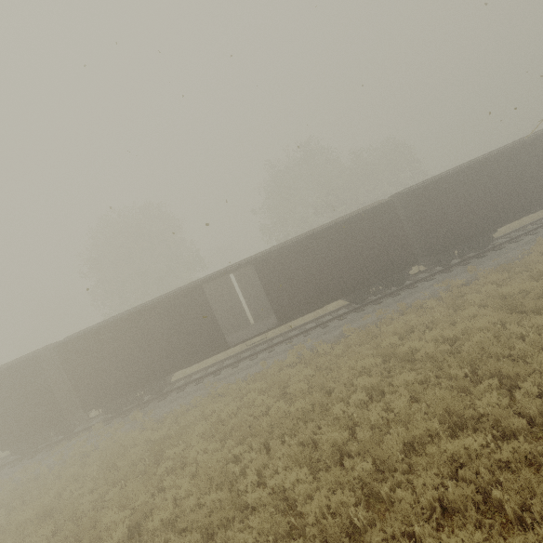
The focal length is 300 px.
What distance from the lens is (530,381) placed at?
6.60m

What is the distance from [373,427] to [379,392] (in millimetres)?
1458

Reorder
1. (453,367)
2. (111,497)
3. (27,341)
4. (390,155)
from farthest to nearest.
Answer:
(27,341) > (390,155) > (111,497) > (453,367)

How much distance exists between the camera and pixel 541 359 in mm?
6605

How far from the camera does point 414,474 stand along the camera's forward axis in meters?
5.55

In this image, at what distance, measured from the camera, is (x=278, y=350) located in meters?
15.3

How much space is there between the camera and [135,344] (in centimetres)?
1460

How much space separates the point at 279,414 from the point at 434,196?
13.4 meters

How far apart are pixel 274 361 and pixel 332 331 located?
137 inches

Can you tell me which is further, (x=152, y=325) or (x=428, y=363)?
(x=152, y=325)

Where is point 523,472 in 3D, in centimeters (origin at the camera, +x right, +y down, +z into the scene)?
(366, 294, 438)

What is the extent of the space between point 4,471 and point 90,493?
906cm

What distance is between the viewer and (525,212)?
632 inches

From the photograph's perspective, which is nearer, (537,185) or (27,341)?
(537,185)

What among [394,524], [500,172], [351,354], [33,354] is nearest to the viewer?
[394,524]

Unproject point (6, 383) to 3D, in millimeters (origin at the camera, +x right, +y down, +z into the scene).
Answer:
(-13057, 5533, 14155)

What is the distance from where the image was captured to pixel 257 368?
14364mm

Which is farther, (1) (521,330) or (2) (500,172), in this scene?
(2) (500,172)

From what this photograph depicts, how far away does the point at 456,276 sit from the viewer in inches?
606

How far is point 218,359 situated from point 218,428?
10263 mm
